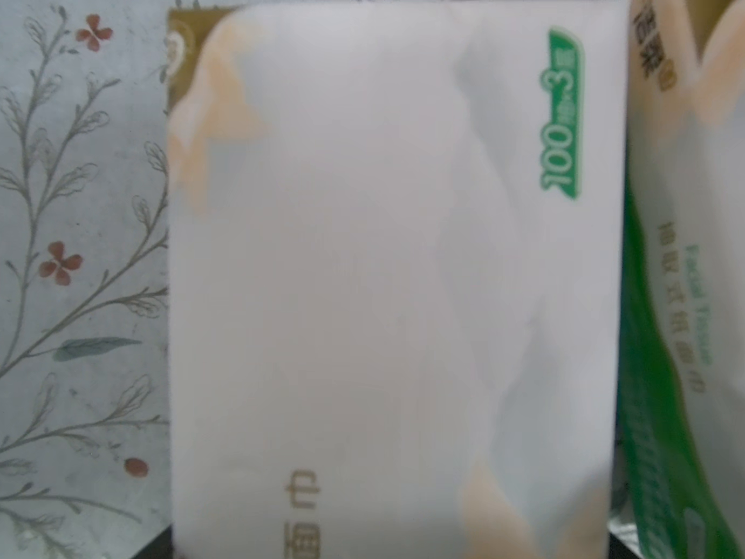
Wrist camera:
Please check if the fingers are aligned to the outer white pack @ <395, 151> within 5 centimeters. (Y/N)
N

